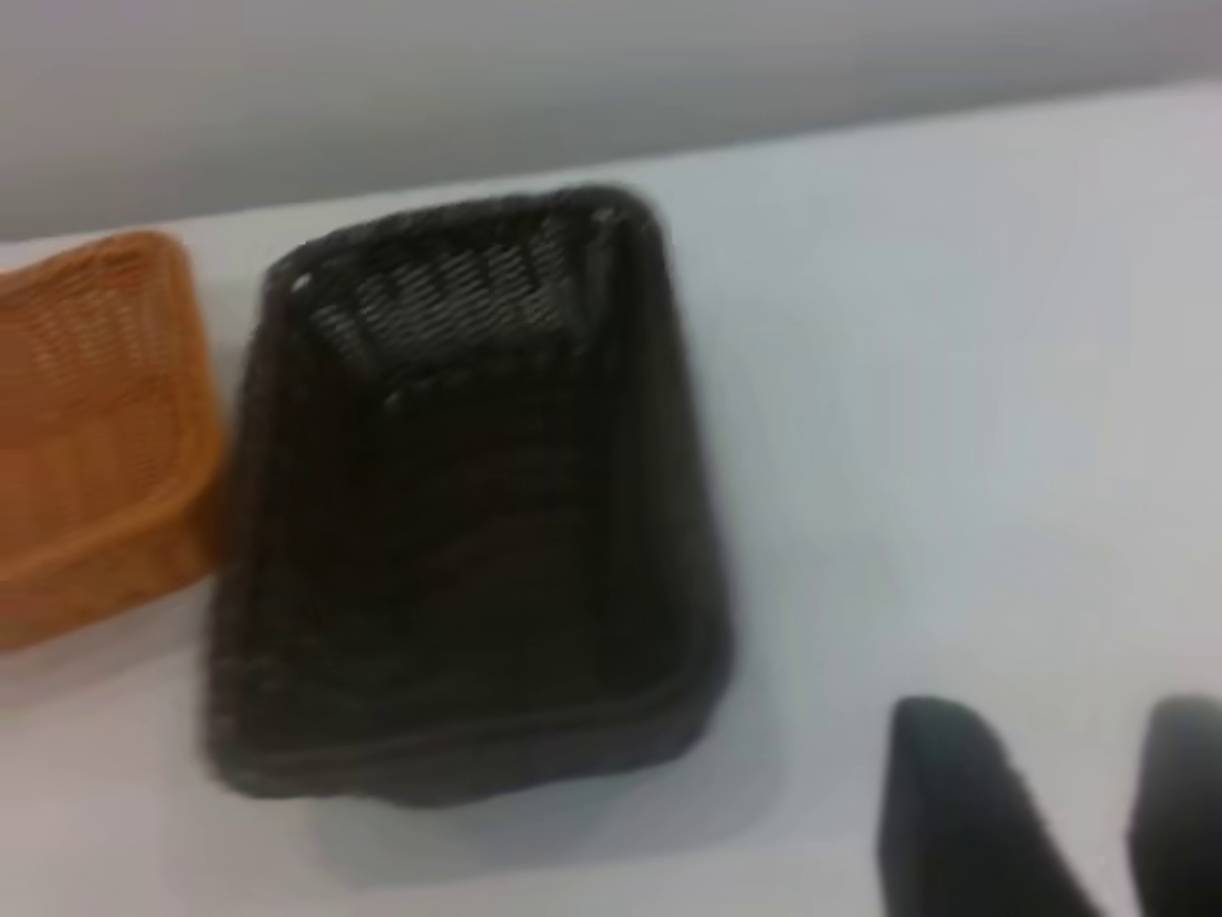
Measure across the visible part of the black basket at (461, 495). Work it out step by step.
True span ≈ 19.1 cm
Opposite edges: (227, 541), (702, 461)
Span in the image = √((702 - 227)² + (541 - 461)²) = 482 px
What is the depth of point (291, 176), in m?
0.78
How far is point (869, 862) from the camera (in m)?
0.44
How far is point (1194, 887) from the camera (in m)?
0.12
